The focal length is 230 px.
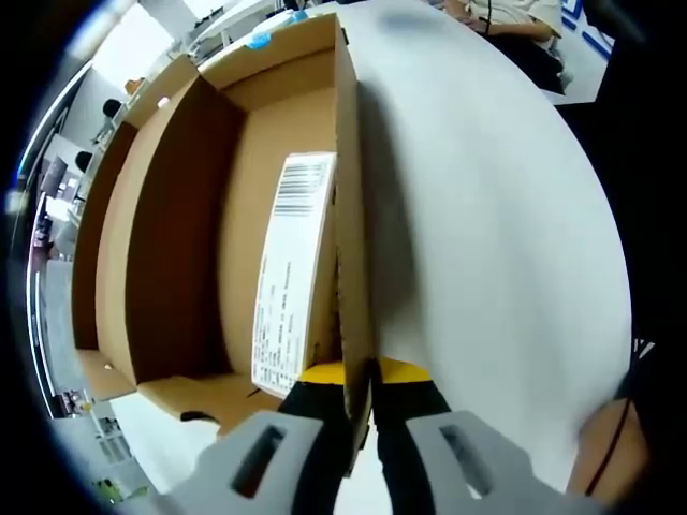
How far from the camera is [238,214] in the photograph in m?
0.186

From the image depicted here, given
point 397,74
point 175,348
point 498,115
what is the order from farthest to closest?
point 397,74 > point 498,115 > point 175,348

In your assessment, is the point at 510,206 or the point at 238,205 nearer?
the point at 510,206

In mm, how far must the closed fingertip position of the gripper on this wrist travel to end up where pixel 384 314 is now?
34

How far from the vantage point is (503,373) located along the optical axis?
0.407 feet

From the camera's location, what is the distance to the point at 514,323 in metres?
0.129

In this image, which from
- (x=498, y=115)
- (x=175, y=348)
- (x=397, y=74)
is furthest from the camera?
(x=397, y=74)

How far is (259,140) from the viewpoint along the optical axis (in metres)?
0.199

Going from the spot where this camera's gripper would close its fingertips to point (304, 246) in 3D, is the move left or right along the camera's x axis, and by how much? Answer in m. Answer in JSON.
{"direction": "left", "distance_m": 0.021}

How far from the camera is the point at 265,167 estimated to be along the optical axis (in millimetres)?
190

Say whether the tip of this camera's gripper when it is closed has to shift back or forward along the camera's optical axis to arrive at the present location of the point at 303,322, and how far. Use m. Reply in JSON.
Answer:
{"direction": "back", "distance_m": 0.033}

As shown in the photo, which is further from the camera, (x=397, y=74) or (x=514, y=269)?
(x=397, y=74)

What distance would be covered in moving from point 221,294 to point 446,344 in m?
0.189

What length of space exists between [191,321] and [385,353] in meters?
0.165

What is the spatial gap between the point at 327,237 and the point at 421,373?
74mm

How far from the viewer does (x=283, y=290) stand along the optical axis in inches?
3.72

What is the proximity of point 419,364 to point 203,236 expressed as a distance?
0.215 metres

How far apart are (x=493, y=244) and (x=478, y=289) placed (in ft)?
0.114

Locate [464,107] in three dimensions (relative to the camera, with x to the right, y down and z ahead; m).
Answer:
(0.101, -0.146, 0.163)

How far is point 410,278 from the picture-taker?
150 mm

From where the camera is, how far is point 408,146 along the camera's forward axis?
0.166 m

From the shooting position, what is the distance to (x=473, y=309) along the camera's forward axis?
0.138 metres

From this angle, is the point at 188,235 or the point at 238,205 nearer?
the point at 188,235

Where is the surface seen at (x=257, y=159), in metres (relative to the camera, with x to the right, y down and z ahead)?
(-0.101, -0.101, 0.194)

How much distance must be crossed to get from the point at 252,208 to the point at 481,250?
0.623 ft

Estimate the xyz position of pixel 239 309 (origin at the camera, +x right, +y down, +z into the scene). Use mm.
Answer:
(-100, 42, 170)

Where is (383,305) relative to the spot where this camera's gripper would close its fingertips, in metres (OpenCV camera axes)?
(0.019, -0.020, 0.025)
